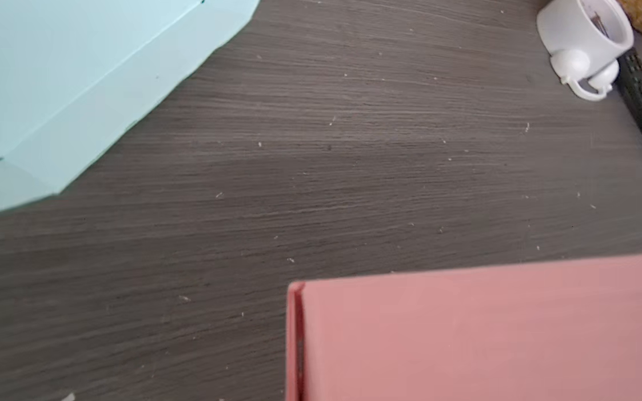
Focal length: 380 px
Tell me if the spot at pixel <240, 248> is beyond 87 mm from the camera.
(A) Yes
(B) No
Answer: A
I need to know: is the spot at pixel <4, 135> over 400 mm from the camera?
(A) Yes
(B) No
Answer: B
Say the depth of the spot at pixel <183, 369>.
(A) 171 mm
(B) 118 mm
Answer: A
Which has the larger depth value, the spot at pixel <65, 303> or the spot at pixel <200, 275>?
(A) the spot at pixel <200, 275>
(B) the spot at pixel <65, 303>
Answer: A
Estimate how far from the lens the spot at pixel <254, 361> is.
(A) 125 mm
(B) 186 mm
(C) 84 mm
Answer: B
how far away is the spot at pixel <52, 253> from the camera in this shot
(A) 79 mm
(B) 38 mm
(C) 166 mm
(D) 18 mm
Answer: C
Not the pixel distance, the real one: how far is the spot at pixel <183, 369> from the spot at pixel <52, 253>?
(A) 154 mm
(B) 78 mm
Answer: B
